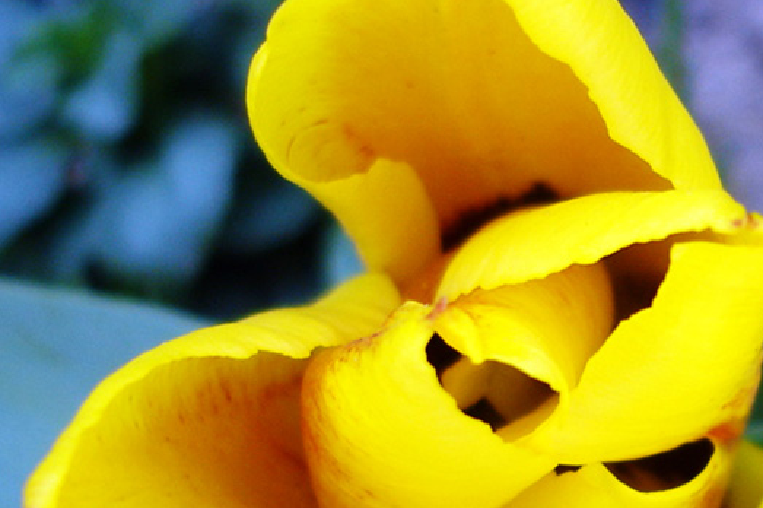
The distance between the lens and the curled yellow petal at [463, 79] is 0.131 m.
